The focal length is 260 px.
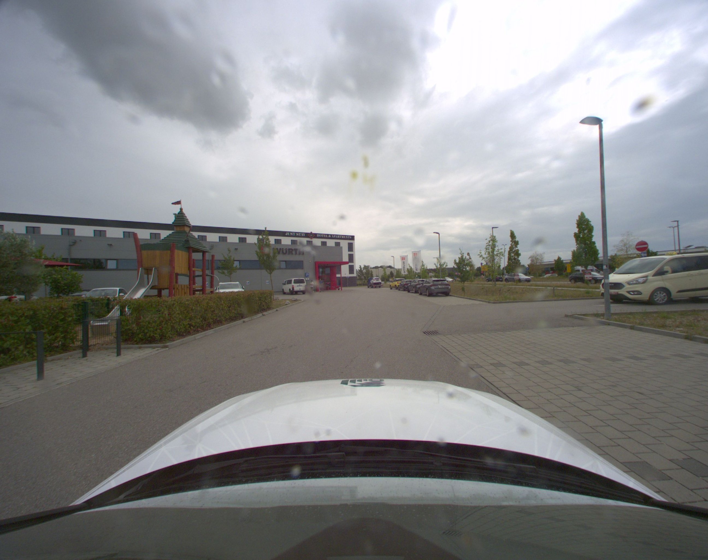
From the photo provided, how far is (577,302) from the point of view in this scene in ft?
41.0

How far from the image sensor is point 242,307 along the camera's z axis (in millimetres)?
11025

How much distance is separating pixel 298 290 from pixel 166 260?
2090 centimetres

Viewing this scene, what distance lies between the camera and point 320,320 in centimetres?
1033

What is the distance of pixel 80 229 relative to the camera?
158ft

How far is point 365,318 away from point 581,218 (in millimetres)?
25144

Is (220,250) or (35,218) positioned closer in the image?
(220,250)

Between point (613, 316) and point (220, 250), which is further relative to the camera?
point (220, 250)

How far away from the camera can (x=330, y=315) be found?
11.7 metres

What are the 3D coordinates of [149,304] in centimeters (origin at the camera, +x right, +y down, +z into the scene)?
(-520, 64, 657)

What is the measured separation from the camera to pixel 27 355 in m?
5.28

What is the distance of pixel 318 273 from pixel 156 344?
106 ft

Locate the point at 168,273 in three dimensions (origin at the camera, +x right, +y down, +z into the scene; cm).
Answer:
(-789, -19, 1099)

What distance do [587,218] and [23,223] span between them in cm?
7986

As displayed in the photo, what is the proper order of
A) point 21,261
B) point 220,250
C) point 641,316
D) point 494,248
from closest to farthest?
point 21,261, point 641,316, point 494,248, point 220,250

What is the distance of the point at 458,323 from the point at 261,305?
360 inches

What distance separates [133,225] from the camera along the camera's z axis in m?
51.8

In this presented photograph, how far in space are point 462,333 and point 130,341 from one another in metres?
8.52

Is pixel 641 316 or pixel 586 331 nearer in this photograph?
pixel 586 331

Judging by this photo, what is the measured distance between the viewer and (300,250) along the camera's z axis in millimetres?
37988

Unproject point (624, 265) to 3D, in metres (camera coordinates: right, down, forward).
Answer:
(12.09, -0.58, 12.08)

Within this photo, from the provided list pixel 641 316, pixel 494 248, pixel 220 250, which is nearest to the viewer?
pixel 641 316

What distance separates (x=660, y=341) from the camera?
5448 mm
